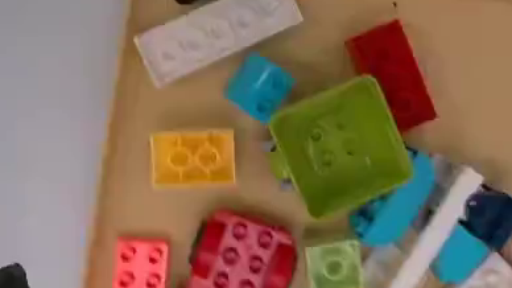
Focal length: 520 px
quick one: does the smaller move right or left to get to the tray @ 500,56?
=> right
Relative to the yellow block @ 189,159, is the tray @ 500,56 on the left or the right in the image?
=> right
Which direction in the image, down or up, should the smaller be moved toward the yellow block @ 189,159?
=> down
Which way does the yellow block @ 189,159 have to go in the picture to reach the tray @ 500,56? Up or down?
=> up
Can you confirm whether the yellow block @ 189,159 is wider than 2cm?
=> yes
